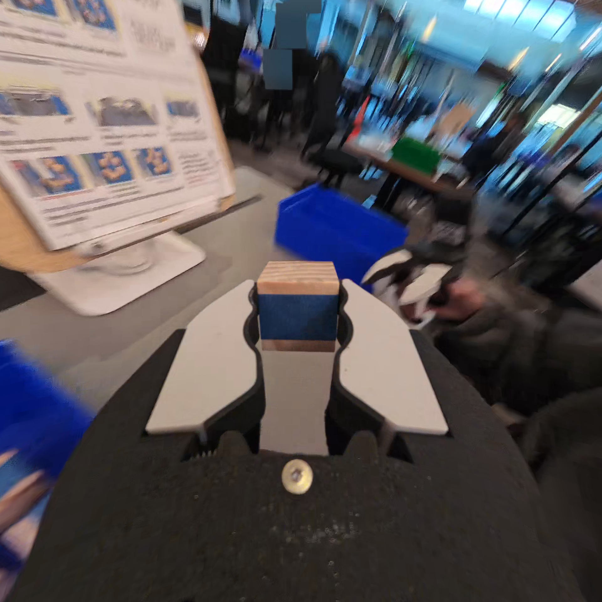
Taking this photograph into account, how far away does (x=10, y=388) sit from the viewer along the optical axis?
236mm

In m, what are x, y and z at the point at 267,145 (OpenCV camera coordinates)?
(-0.453, -2.117, 3.428)

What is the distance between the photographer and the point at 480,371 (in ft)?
1.579

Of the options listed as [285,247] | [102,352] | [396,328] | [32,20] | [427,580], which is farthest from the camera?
[285,247]

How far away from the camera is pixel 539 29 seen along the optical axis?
4001mm

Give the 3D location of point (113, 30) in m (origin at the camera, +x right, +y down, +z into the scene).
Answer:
(-0.214, -0.308, 0.288)

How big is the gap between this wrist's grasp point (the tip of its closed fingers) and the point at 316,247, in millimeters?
439

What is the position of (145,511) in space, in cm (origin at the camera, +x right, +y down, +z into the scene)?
(-2.8, 3.7, 4.5)

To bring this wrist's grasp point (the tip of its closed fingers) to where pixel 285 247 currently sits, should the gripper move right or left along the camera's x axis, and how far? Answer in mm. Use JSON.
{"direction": "left", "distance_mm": 36}

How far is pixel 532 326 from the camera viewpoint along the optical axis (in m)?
0.440

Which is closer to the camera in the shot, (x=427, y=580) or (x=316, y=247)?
(x=427, y=580)

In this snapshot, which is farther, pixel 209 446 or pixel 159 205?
pixel 159 205

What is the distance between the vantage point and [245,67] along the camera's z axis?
2729mm

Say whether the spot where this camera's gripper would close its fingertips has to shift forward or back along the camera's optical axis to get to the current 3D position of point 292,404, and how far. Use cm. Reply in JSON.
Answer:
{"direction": "forward", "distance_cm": 21.5}

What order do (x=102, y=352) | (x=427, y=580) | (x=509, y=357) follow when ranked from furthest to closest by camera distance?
(x=509, y=357) > (x=102, y=352) > (x=427, y=580)

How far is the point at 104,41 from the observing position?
280 millimetres

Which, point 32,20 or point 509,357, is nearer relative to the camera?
point 32,20

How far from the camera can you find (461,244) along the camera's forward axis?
0.361 m

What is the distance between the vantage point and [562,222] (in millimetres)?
2729

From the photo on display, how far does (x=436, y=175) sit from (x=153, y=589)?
198.1 centimetres

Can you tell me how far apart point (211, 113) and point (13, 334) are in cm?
41.8

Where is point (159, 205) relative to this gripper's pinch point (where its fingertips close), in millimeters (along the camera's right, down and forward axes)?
(-193, -122, 203)

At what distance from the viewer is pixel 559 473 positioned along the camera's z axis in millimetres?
322

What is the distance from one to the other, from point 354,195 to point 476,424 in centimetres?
329.5

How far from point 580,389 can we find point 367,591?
53.8cm

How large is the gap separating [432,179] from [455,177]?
13.0 centimetres

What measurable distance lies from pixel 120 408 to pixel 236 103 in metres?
5.119
